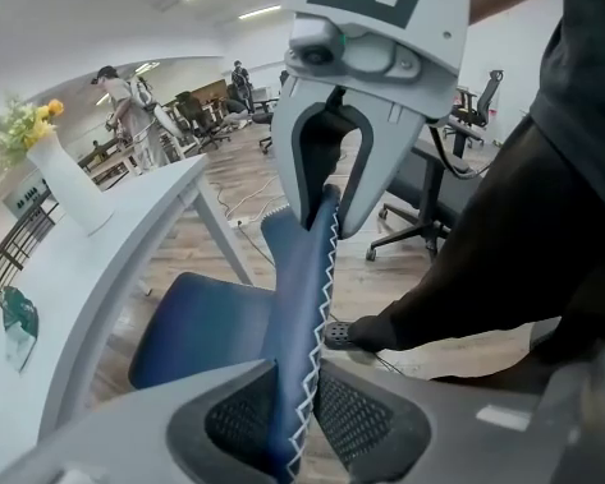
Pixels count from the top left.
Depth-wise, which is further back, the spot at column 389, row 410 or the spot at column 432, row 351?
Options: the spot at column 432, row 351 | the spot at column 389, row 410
the spot at column 432, row 351
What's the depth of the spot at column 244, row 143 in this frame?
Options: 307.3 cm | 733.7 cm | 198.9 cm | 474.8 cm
307.3 cm
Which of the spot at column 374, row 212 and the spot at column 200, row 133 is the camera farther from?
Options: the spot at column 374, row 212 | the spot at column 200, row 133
the spot at column 200, row 133
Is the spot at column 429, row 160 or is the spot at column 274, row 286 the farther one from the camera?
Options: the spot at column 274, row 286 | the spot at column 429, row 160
the spot at column 274, row 286
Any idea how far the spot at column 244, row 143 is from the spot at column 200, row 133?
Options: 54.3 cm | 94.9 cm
94.9 cm
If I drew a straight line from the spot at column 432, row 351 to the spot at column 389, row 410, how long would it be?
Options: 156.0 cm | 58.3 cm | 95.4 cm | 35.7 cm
95.4 cm
